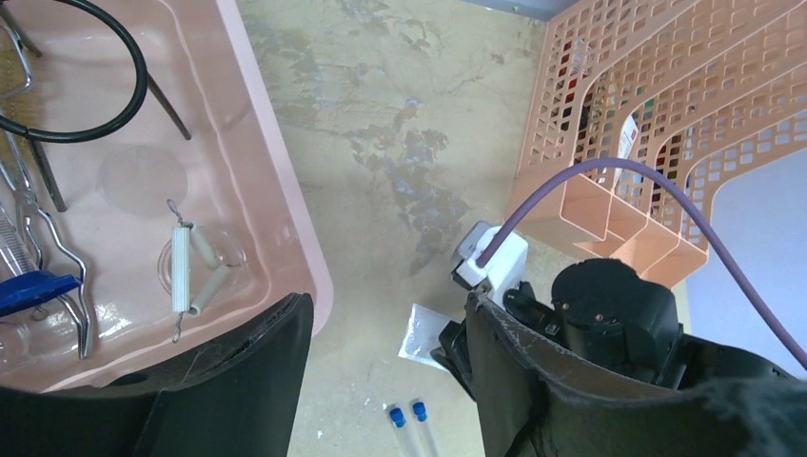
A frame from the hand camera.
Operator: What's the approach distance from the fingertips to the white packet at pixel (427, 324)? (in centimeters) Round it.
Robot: Close to 15 centimetres.
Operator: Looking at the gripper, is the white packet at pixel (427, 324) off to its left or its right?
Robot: Right, I think.
